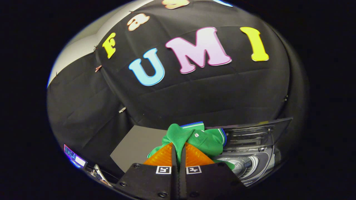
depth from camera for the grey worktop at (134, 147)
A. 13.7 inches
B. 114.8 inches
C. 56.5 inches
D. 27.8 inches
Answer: A
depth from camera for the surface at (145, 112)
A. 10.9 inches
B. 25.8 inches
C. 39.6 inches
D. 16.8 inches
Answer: C
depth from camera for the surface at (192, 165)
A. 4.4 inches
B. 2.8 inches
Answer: B
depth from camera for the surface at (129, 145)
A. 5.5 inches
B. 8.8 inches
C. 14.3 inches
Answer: C
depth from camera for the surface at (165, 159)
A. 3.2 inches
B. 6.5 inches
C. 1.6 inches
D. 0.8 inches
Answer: A
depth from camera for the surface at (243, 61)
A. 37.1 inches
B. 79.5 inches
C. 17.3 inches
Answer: C
